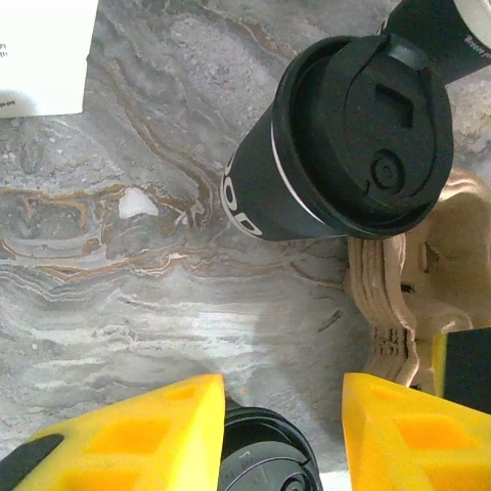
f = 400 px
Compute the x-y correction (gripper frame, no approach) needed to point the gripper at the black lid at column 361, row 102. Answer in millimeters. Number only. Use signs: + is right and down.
30, -55
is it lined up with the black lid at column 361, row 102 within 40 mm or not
No
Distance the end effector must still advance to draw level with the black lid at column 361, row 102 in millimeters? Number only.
94
